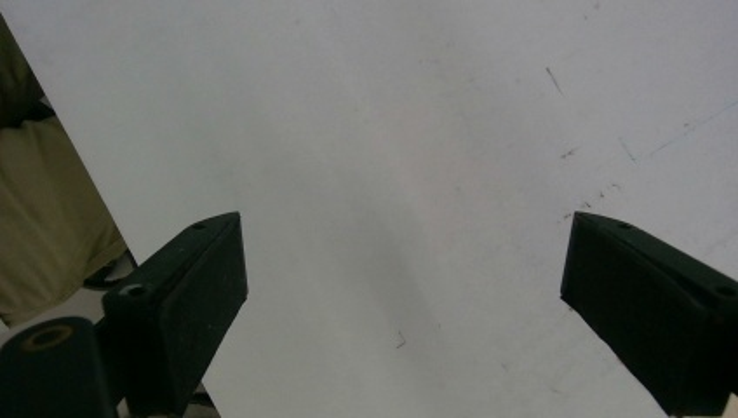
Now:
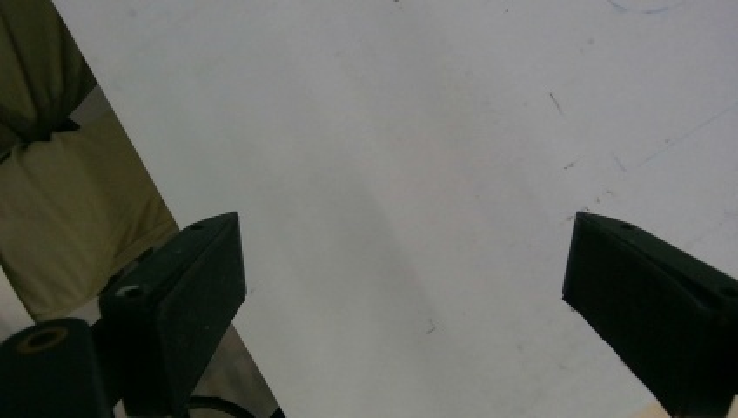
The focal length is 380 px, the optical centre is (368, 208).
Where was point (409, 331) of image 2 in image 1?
[380, 345]
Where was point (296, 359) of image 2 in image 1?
[252, 375]
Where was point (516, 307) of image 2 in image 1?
[504, 318]
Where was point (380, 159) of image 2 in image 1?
[347, 147]
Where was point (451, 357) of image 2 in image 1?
[428, 375]
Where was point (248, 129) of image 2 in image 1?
[198, 115]
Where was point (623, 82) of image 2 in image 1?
[634, 55]
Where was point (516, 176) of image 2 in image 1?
[505, 166]
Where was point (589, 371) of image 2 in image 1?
[589, 393]
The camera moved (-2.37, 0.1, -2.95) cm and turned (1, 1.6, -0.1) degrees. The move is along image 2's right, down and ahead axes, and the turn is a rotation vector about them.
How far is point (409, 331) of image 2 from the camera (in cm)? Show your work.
In image 1: (380, 345)
Lens distortion: small
With the camera's turn undone = (380, 345) rotated by (-1, -1.6, 0.1) degrees = (369, 352)
Parallax in x = 369 - 409 = -40 px
Pixels from centre = 369 - 368 = 1 px
Depth = (focal length * move right - pixels from centre * move ahead) / parallax = (380 * (-2.37) - 1 * (-2.95)) / (-40) = (-900.6 - (-2.95)) / (-40) = -897.65 / (-40) = 22.4 cm
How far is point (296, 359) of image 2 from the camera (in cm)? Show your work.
In image 1: (252, 375)
Lens distortion: small
With the camera's turn undone = (252, 375) rotated by (-1, -1.6, 0.1) degrees = (239, 384)
Parallax in x = 239 - 296 = -57 px
Pixels from centre = 239 - 368 = -129 px
Depth = (focal length * move right - pixels from centre * move ahead) / parallax = (380 * (-2.37) - (-129) * (-2.95)) / (-57) = (-900.6 - 380.55) / (-57) = -1281.15 / (-57) = 22.5 cm
